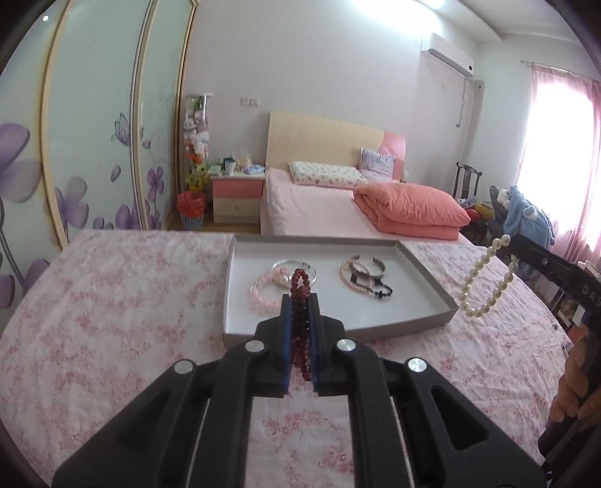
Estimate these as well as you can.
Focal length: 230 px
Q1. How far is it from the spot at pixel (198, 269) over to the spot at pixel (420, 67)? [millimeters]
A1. About 2963 millimeters, straight-line.

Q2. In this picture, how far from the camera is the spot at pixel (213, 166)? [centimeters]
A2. Looks like 190.7 centimeters.

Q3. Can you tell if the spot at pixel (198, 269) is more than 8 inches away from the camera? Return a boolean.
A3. True

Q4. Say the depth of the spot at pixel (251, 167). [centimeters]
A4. 195.9 centimeters or so.

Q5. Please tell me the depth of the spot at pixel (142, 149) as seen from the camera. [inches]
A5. Looks like 46.5 inches.

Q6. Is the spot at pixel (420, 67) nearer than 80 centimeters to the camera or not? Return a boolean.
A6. False

